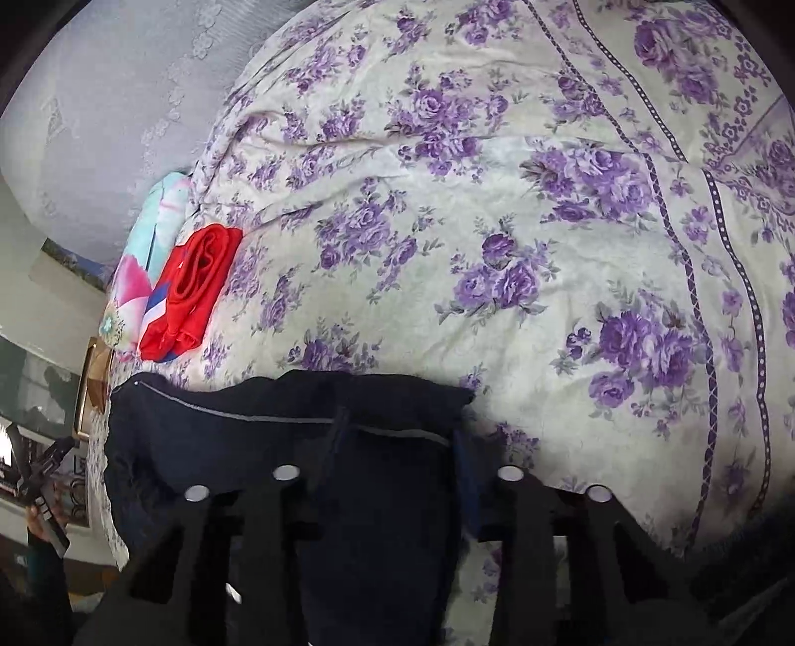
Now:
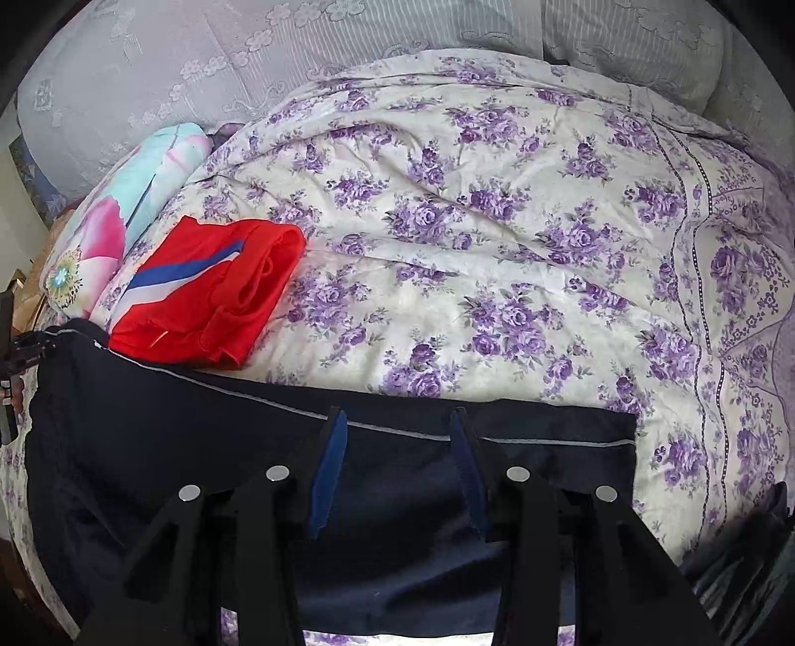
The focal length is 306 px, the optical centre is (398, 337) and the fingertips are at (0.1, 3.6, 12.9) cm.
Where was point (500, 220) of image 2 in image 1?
[350, 136]
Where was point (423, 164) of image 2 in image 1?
[290, 127]
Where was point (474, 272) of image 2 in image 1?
[320, 195]
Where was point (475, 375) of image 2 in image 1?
[316, 290]
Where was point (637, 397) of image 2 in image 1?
[521, 256]
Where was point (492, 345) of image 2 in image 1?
[335, 255]
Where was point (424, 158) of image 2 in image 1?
[289, 121]
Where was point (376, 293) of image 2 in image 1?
[271, 249]
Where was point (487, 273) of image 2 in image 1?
[328, 190]
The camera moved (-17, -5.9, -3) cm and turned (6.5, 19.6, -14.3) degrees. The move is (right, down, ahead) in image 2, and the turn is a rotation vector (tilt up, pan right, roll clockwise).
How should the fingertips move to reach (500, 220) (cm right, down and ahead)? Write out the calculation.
Same point in image 1: (350, 136)
Lens distortion: large, but it has little effect on this depth
With the camera's turn undone = (350, 136) rotated by (-6.5, -19.6, 14.3) degrees = (292, 149)
Parallax in x = 292 - 500 = -208 px
Pixels from centre = 292 - 398 = -106 px
Depth = (focal length · move right - pixels from centre · move ahead) / parallax = (306 · (-17) - (-106) · (-3)) / (-208) = (-5202 - 318) / (-208) = -5520 / (-208) = 26.5 cm
Right of the camera ≈ 9.8 cm
Down from the camera ≈ -11.1 cm
From the fingertips = (right, down, depth) - fingertips = (9.8, -11.1, 26.5) - (0.1, 3.6, 12.9) = (9.7, -14.7, 13.6) cm
Would the fingertips close on that exact spot? no
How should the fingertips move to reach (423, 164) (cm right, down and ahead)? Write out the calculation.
Same point in image 1: (290, 127)
Lens distortion: too large to triangulate
Estimated depth ≈ 27.0 cm
Right of the camera ≈ 2.5 cm
Down from the camera ≈ -17.3 cm
From the fingertips = (right, down, depth) - fingertips = (2.5, -17.3, 27.0) - (0.1, 3.6, 12.9) = (2.4, -20.9, 14.1) cm
Would the fingertips close on that exact spot? no
